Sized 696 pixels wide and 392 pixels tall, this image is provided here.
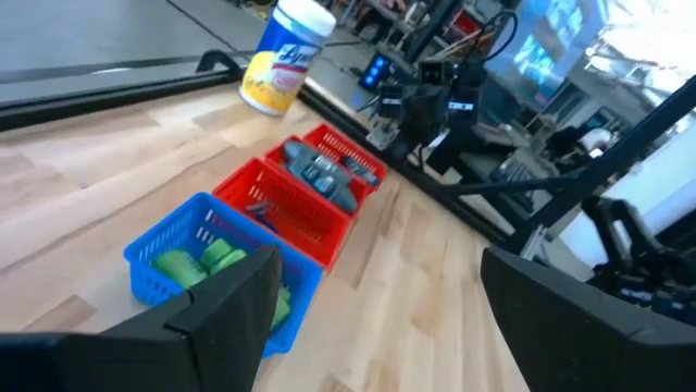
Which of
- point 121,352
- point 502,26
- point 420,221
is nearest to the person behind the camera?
point 121,352

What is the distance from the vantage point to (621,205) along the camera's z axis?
2.766ft

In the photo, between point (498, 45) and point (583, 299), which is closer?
point (583, 299)

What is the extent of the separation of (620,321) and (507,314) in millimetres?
33

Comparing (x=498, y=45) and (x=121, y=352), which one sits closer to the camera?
(x=121, y=352)

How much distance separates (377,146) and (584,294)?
81.0 centimetres

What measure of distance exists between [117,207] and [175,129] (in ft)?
0.588

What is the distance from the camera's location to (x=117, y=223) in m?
0.359

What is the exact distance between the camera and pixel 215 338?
6.6cm

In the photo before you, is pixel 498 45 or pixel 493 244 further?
pixel 498 45

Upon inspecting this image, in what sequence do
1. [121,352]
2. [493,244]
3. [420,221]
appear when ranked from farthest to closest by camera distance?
[493,244], [420,221], [121,352]

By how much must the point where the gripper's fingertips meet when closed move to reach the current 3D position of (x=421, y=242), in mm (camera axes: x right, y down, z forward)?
(120, 60, 541)

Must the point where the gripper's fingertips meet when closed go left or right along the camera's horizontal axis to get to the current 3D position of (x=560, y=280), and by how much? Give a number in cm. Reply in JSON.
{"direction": "right", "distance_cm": 3.8}

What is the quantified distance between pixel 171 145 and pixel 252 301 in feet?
1.538

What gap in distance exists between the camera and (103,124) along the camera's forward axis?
17.47 inches

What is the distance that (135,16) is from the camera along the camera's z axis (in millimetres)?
2565

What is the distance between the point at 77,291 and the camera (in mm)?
296

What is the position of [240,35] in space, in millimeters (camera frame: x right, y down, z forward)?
(-1094, -1629, 3479)

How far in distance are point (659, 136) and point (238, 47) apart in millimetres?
3253

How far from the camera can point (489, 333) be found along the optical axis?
55.5cm

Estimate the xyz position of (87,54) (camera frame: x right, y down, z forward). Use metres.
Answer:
(-1.485, -0.814, 1.964)

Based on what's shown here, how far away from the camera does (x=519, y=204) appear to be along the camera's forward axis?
3.332ft

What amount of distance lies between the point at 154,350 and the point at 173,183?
0.433m

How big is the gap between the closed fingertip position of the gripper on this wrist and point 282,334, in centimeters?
24.2

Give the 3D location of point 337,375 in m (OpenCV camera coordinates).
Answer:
(-0.014, 0.183, 0.366)

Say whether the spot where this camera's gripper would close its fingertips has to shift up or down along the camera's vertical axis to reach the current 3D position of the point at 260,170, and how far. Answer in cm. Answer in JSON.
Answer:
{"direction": "up", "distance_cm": 5.8}

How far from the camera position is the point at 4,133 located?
0.364 metres
